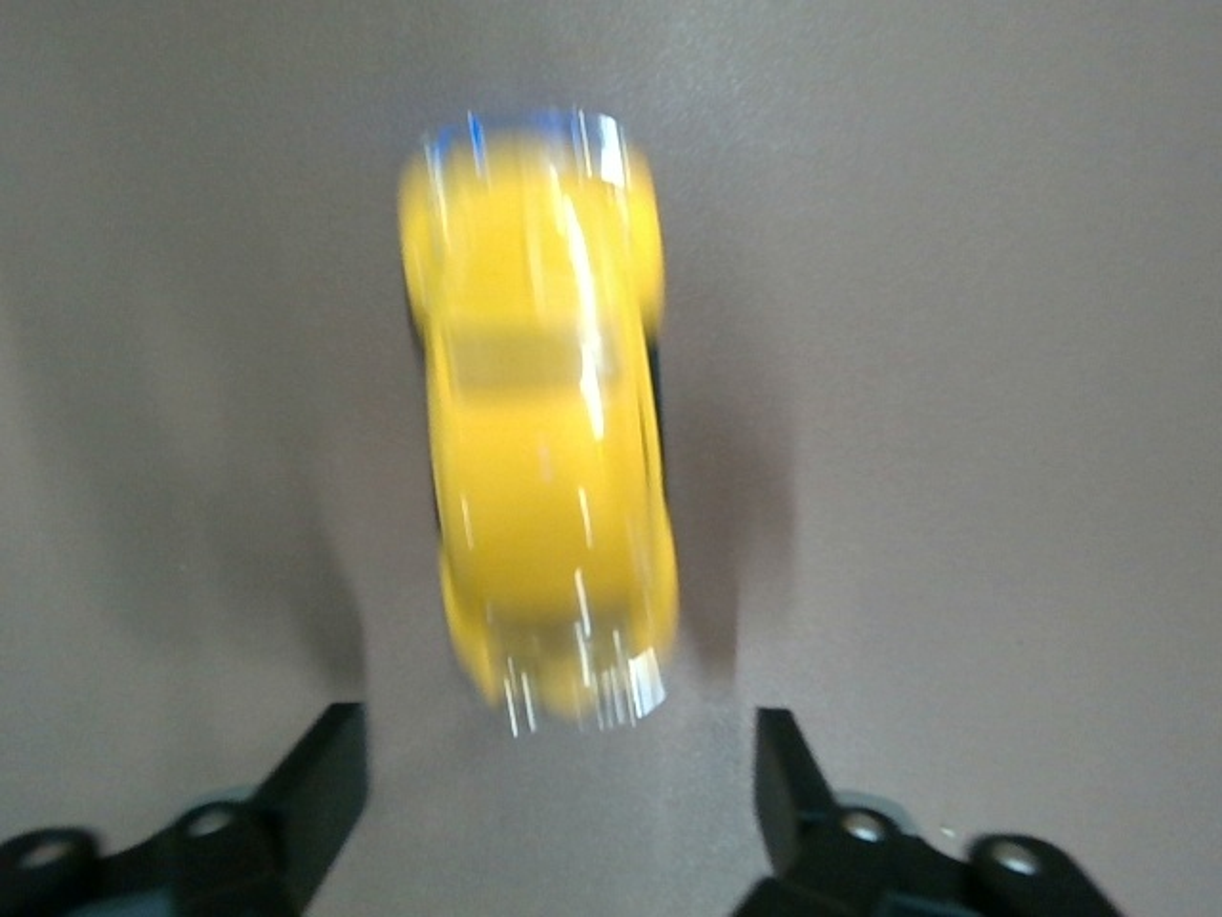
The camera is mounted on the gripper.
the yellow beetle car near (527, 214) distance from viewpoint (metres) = 0.112
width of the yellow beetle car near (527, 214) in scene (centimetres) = 3.7
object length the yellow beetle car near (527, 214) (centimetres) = 12.2
